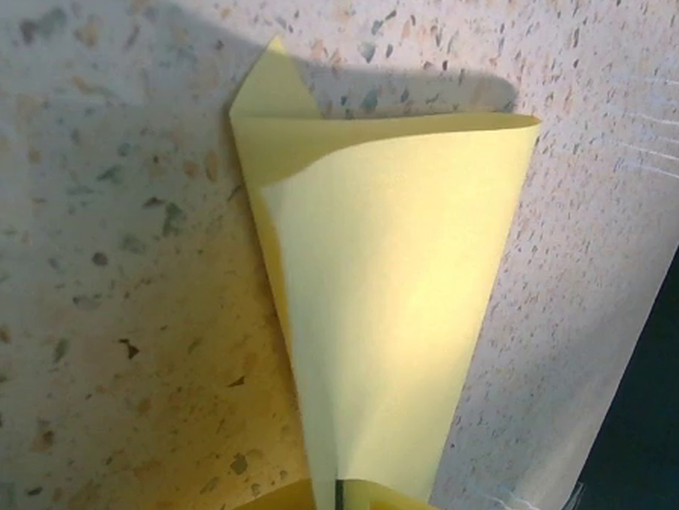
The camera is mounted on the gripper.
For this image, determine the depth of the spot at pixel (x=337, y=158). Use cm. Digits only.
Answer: 7.8
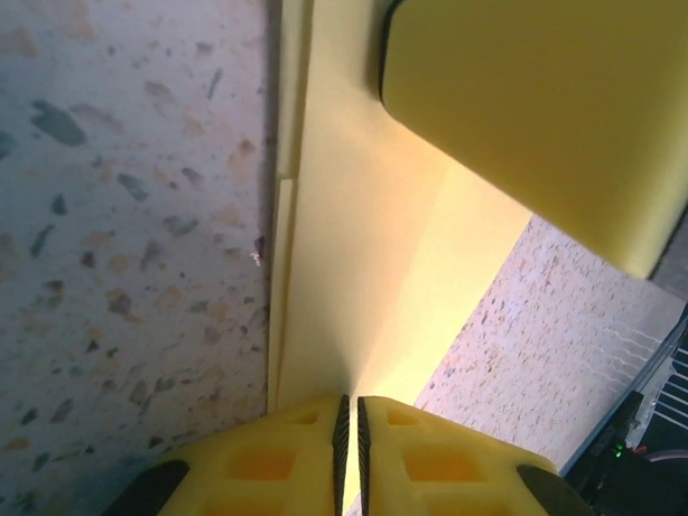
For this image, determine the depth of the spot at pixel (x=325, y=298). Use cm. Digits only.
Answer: 7.7
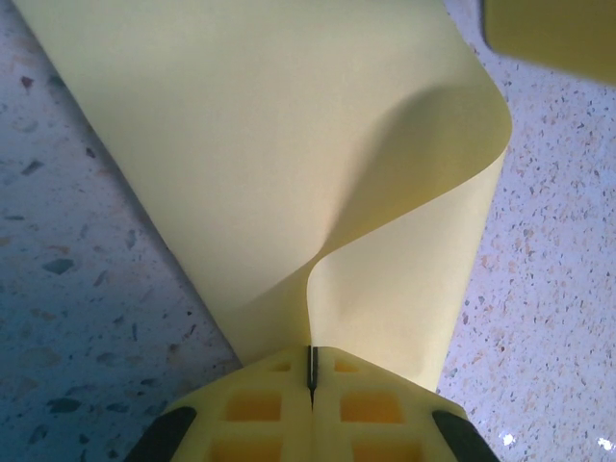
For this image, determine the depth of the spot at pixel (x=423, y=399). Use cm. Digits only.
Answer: 6.5
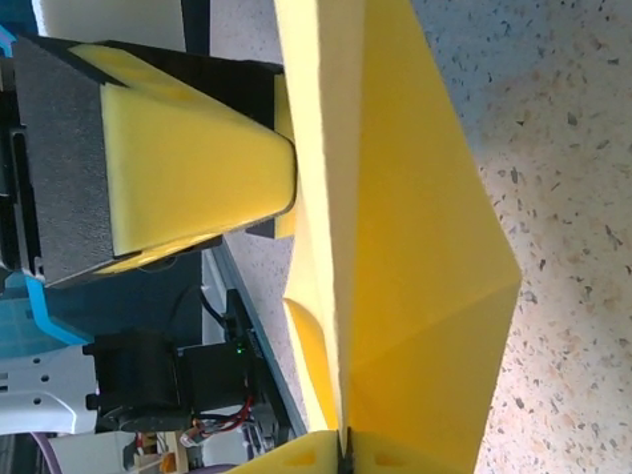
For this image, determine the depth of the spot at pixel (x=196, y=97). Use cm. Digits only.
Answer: 12.0
